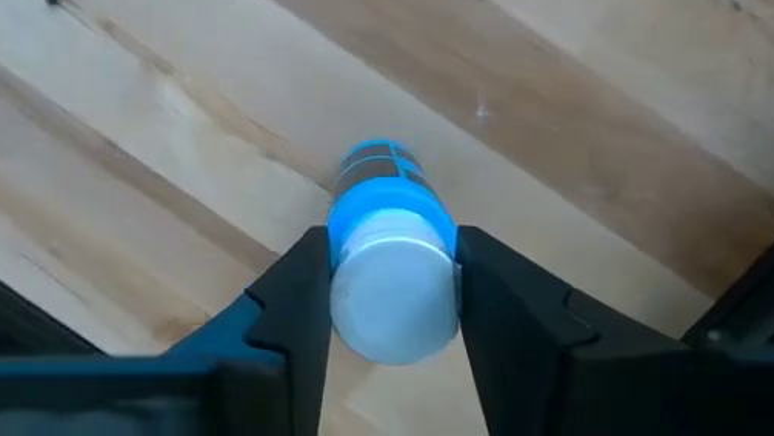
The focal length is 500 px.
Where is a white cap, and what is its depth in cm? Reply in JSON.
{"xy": [393, 290], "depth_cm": 9.3}
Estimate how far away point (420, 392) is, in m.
0.217
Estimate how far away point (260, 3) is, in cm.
19.4
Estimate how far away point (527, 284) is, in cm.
7.5
